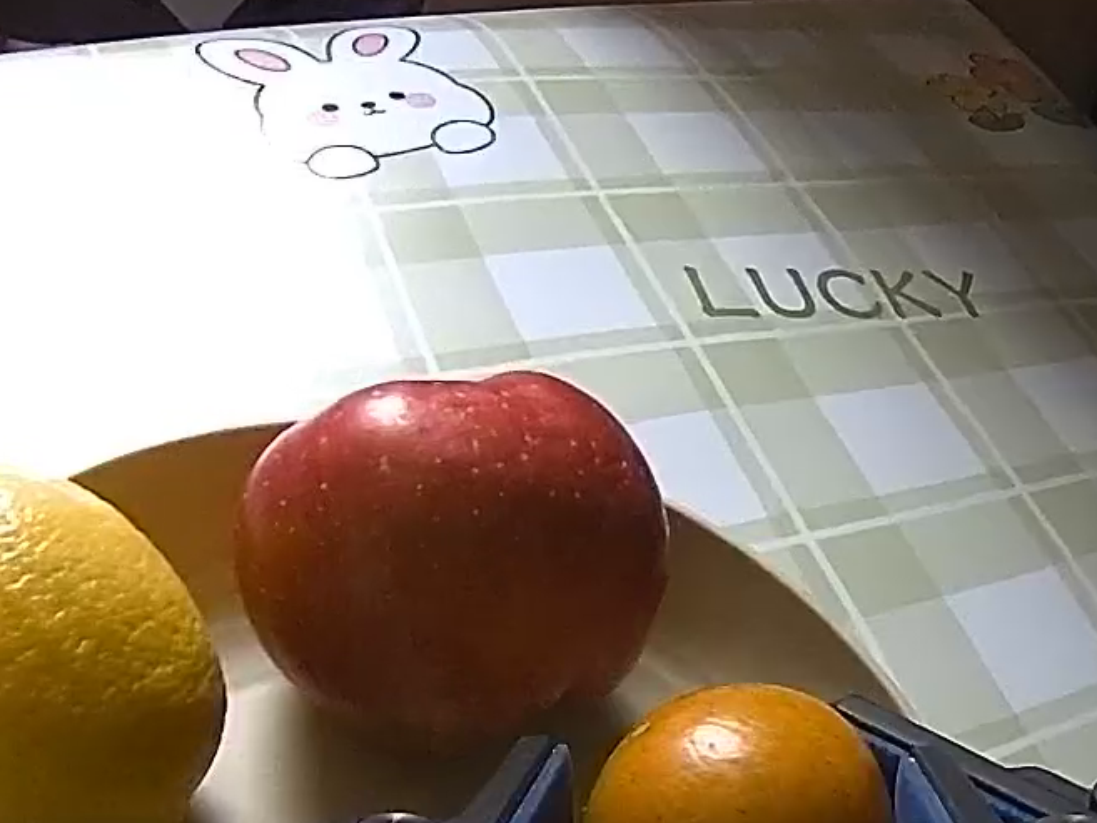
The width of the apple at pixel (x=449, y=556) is 6.7 centimeters.
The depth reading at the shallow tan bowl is 19.4 centimeters.
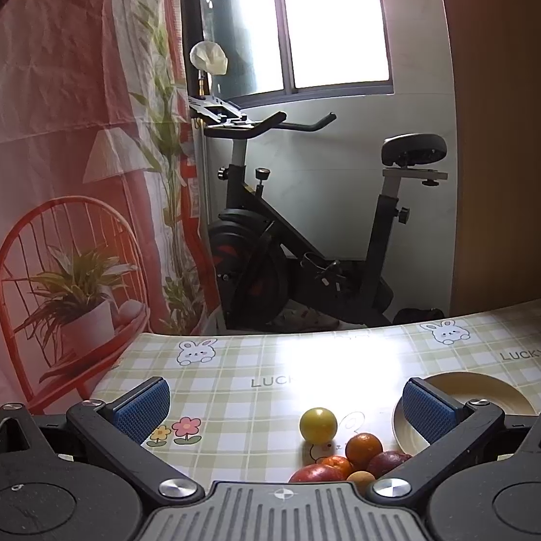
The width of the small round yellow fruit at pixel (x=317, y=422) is 4.5 centimeters.
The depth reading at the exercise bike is 137.7 centimeters.
